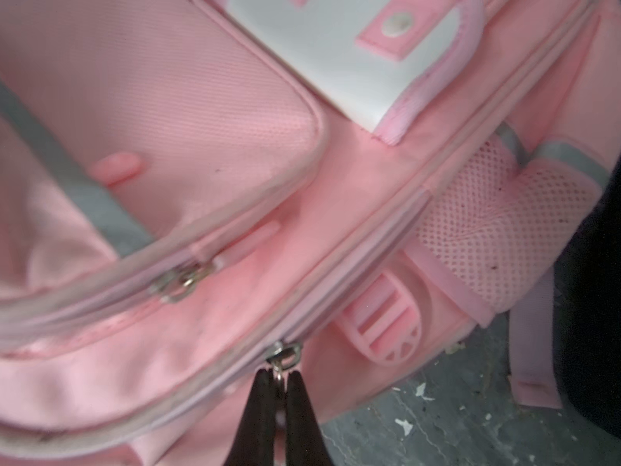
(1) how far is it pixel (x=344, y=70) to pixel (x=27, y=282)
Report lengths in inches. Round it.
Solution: Approximately 5 inches
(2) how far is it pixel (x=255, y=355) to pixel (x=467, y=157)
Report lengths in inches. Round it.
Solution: Approximately 4 inches
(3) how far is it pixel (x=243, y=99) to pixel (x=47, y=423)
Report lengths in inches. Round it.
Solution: Approximately 5 inches
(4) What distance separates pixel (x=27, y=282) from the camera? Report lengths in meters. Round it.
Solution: Approximately 0.06 meters
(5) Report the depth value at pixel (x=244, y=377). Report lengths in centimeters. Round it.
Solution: Approximately 8 centimeters
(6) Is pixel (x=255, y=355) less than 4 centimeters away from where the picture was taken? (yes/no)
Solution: No
